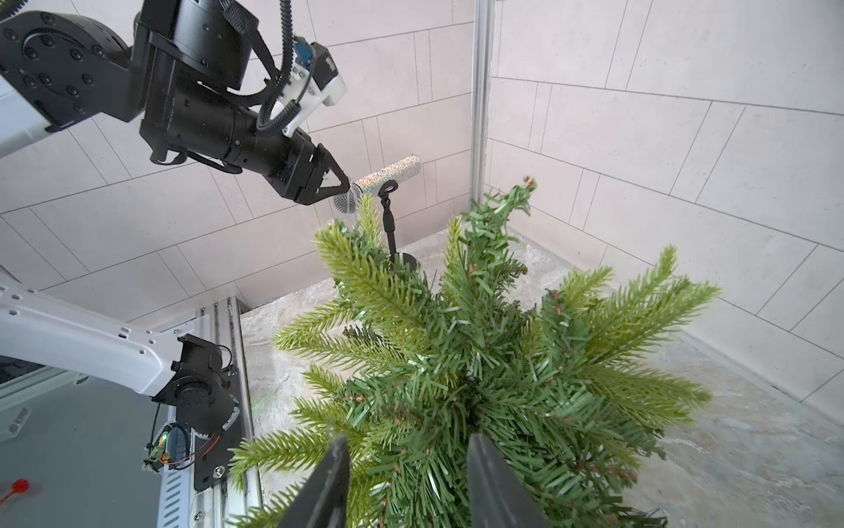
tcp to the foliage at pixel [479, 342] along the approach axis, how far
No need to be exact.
7 cm from the fingertips.
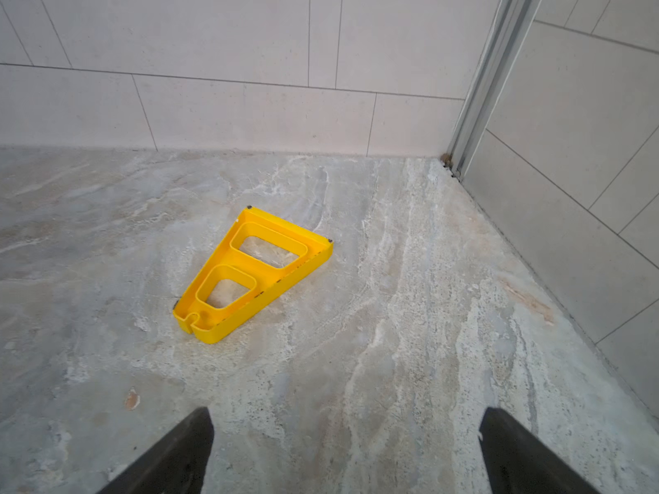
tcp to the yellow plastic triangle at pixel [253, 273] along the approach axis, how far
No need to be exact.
14 cm from the fingertips.
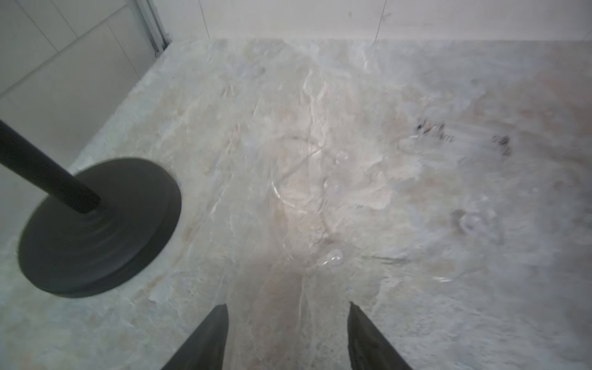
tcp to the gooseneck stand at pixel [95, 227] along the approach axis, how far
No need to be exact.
7 cm from the fingertips.
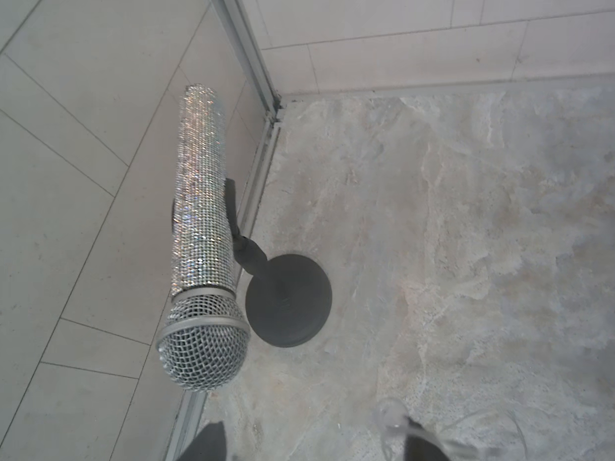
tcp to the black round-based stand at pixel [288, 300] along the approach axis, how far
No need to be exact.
29 cm from the fingertips.
